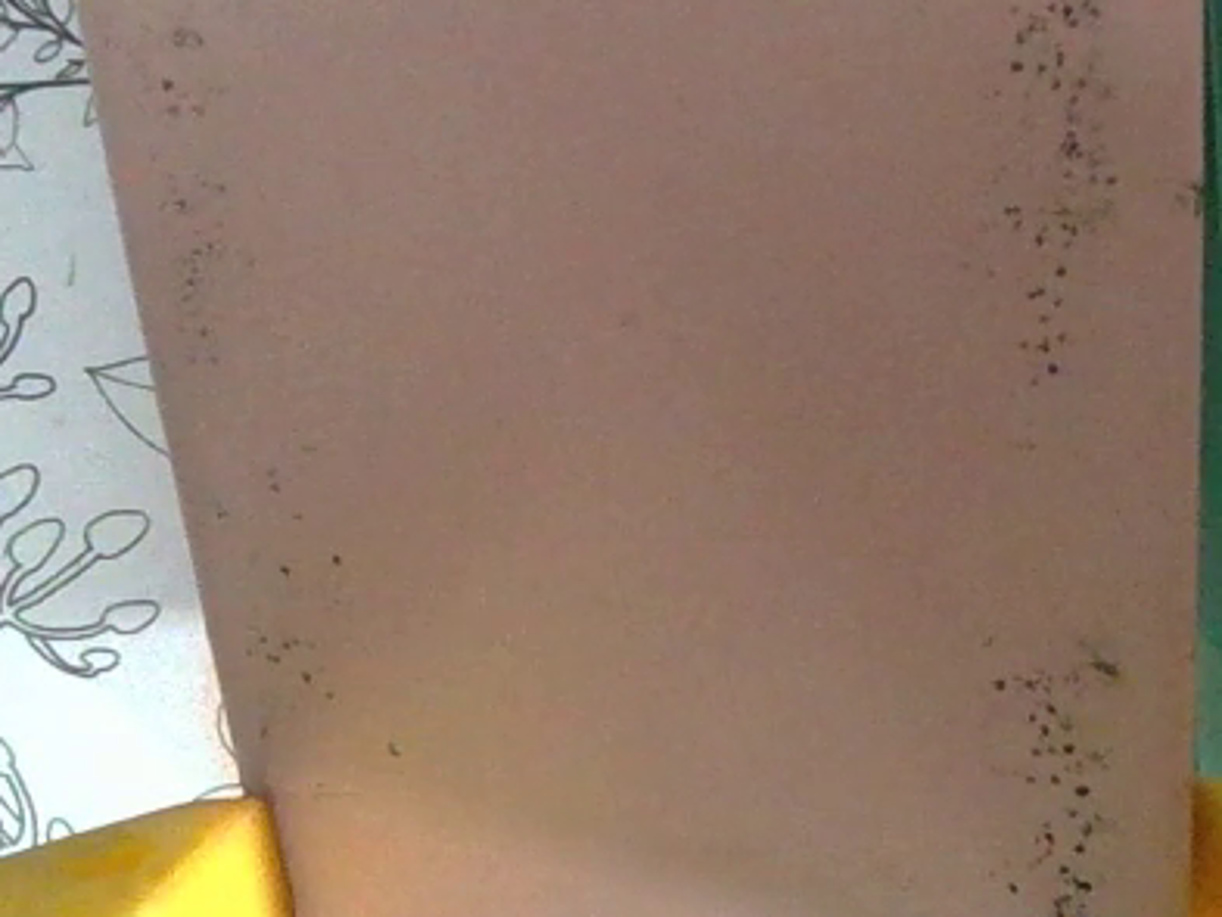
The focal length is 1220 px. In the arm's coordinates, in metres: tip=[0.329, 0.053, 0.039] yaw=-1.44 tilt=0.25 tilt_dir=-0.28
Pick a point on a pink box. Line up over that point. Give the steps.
Pink box: at (632, 262)
Spot straight below the gripper: (714, 846)
Error right in the image ≈ -0.005 m
Error up in the image ≈ 0.046 m
Image right, in the arm's axes = (cos(yaw), sin(yaw)) = (cos(-1.44), sin(-1.44)) = (0.130, -0.991)
Image up, in the arm's axes = (-sin(yaw), cos(yaw)) = (0.991, 0.130)
Move = error right × image right + error up × image up = -0.005 × (0.130, -0.991) + 0.046 × (0.991, 0.130) = (0.045, 0.011) m
New position = tip + move = (0.329, 0.053) + (0.045, 0.011) = (0.374, 0.064) m
Length of the move = √(0.045² + 0.011²) = 0.046 m
Already lined up (within 0.02 m)? 0.046 ≥ 0.02, so no
